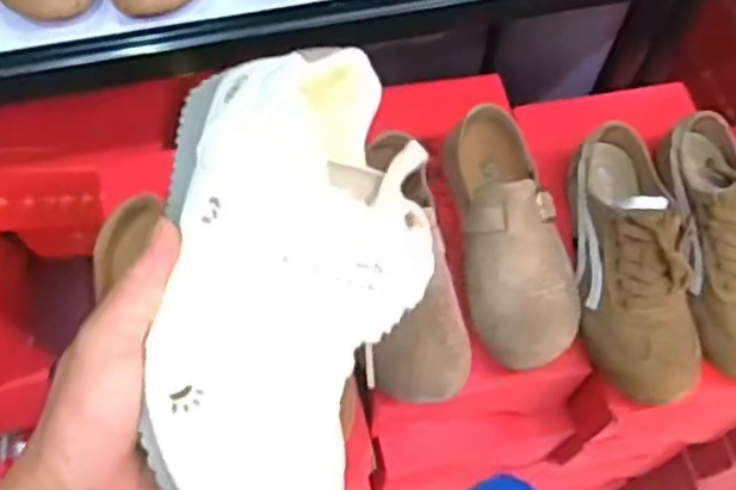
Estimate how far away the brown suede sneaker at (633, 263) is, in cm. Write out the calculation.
Edge pixels: (610, 122), (649, 405)
Real span parallel to the image plane ≈ 23.7 cm
Apparent span = sqrt((649 - 610)^2 + (405 - 122)^2) = 286 px
Focal length ≈ 810 px
Depth = focal length * real span / apparent span = 810 * 23.7 / 286 = 67.1 cm
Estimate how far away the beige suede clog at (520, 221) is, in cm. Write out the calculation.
Edge pixels: (478, 105), (537, 368)
Real span parallel to the image plane ≈ 22.6 cm
Apparent span = sqrt((537 - 478)^2 + (368 - 105)^2) = 270 px
Depth = focal length * real span / apparent span = 810 * 22.6 / 270 = 67.8 cm
